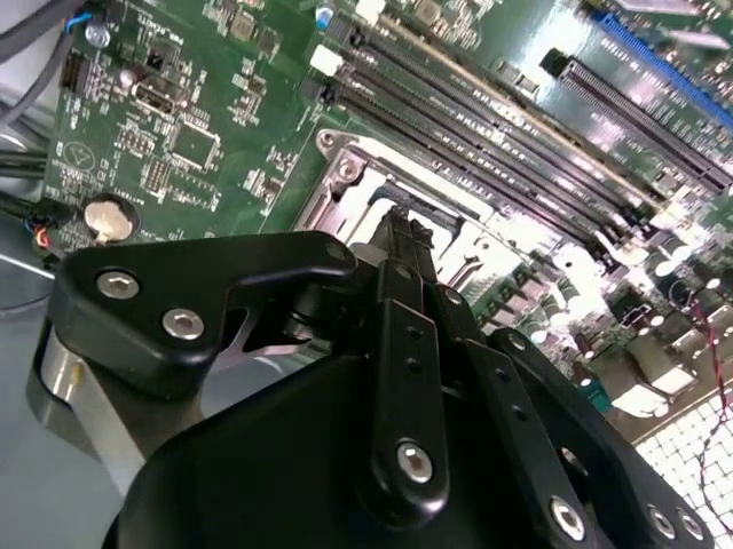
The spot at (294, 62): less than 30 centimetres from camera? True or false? true
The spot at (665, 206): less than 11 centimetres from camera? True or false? false
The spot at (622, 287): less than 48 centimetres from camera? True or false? true
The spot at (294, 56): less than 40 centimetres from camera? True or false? true
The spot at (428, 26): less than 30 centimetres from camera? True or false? true
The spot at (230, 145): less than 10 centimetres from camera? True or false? false
